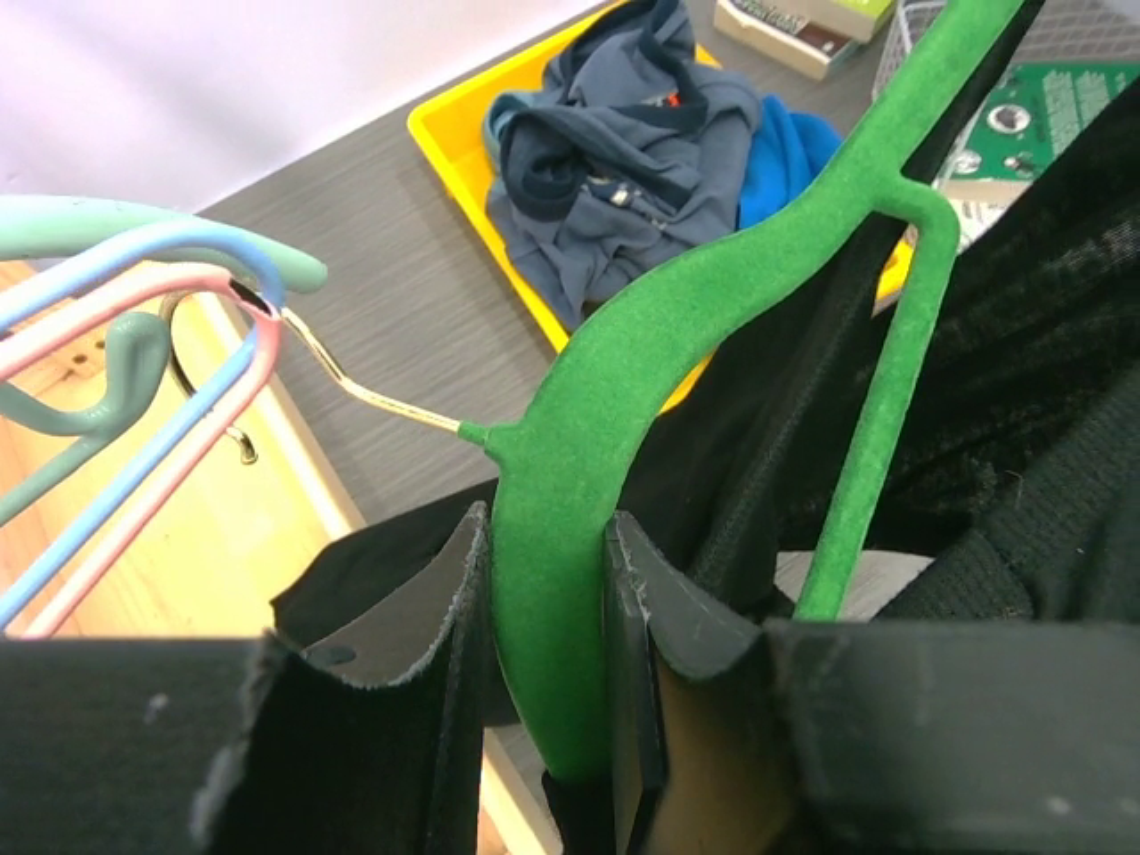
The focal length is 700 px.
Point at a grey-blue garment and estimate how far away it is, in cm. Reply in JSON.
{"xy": [624, 173], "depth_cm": 48.8}
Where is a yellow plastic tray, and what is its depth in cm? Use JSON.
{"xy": [446, 125], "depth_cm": 61.9}
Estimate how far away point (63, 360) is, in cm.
59.6
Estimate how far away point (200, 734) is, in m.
0.032
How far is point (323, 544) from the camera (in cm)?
52.0
